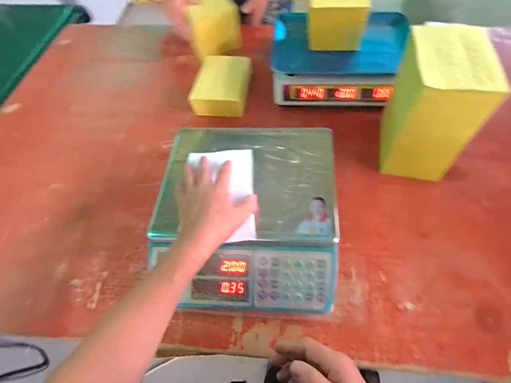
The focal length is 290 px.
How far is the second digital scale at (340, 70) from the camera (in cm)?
72.2
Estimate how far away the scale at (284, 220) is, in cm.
51.2
